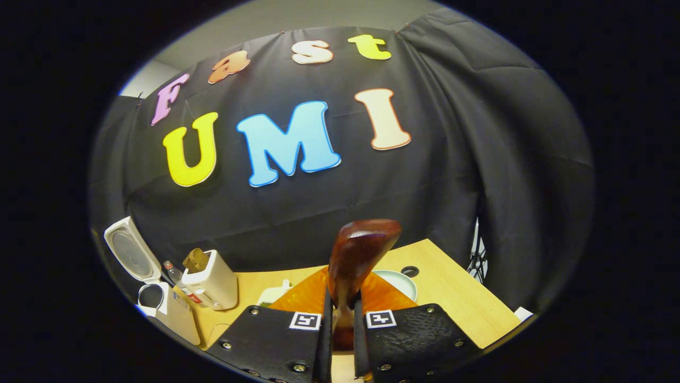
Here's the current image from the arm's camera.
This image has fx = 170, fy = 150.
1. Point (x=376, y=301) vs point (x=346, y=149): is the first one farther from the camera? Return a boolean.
false
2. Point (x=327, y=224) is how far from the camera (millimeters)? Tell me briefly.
Roughly 605 mm from the viewpoint.
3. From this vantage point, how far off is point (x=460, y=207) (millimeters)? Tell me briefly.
Roughly 581 mm.
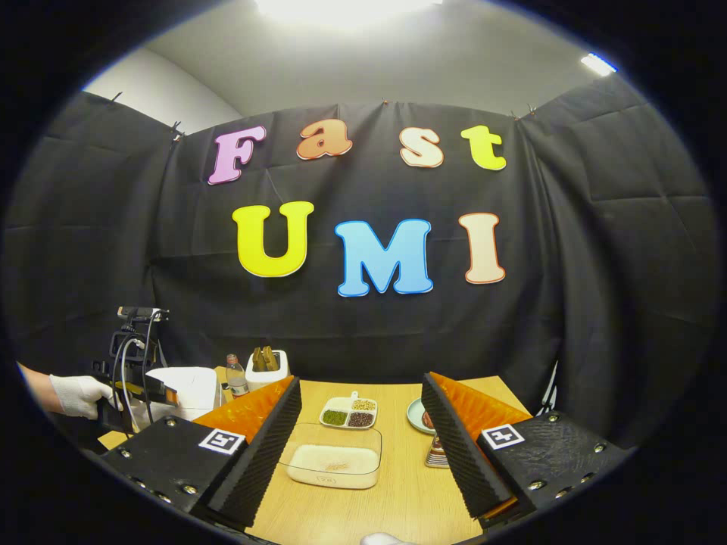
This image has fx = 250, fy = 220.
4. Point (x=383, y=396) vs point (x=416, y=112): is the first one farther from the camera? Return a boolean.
false
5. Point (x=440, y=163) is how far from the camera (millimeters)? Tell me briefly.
Roughly 876 mm from the viewpoint.
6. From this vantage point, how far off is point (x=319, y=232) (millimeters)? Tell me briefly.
Roughly 859 mm.
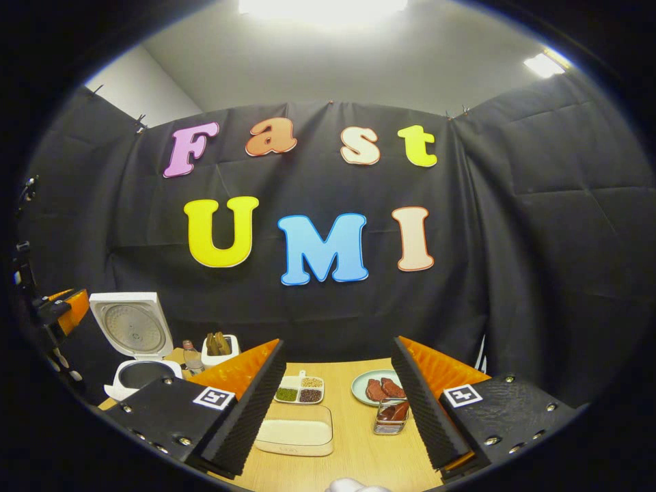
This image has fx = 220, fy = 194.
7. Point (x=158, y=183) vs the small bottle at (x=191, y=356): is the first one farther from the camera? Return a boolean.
true
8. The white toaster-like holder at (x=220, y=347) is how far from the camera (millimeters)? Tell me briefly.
Roughly 545 mm from the viewpoint.
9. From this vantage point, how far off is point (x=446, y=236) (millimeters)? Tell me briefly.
Roughly 893 mm.
